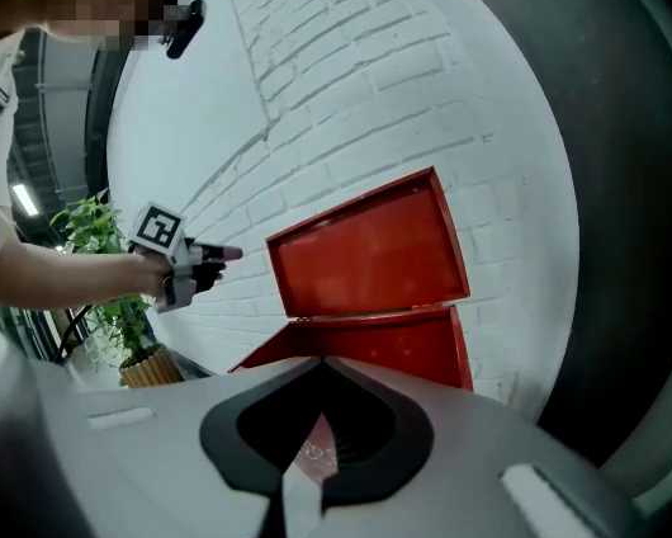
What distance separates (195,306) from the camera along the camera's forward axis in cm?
79.9

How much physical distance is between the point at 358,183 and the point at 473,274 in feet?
0.803

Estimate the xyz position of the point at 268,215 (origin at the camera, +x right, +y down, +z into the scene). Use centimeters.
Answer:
(-15.7, -12.5, 41.8)

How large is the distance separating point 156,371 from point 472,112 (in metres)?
1.795

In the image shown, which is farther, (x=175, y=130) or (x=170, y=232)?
(x=175, y=130)

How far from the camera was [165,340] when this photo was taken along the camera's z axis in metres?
1.659

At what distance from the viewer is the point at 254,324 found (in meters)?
0.590

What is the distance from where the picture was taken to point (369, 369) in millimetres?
91

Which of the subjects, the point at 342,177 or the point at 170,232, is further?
the point at 342,177

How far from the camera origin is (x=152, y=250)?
7.78 inches

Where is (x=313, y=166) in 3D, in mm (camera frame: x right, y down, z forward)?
(-40, -194, 335)

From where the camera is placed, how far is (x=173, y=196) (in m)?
0.597

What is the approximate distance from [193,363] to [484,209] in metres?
1.839

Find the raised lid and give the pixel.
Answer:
[365, 253]

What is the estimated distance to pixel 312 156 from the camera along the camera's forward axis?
32.7cm

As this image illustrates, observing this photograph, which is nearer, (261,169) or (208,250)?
(208,250)

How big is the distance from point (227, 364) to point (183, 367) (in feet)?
3.504

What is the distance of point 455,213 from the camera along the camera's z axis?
10.37 inches
